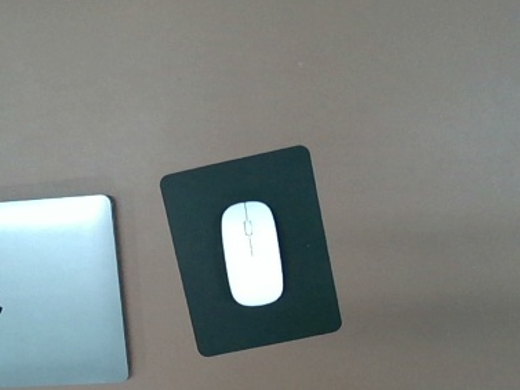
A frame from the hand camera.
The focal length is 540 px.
Estimate the actual length of the white mouse.
I make the white mouse about 11.1 cm.
Quick one: is the white mouse under 11 cm wide? Return a boolean.
True
How far into the scene is the white mouse, counting from the camera?
It's about 56.3 cm away.
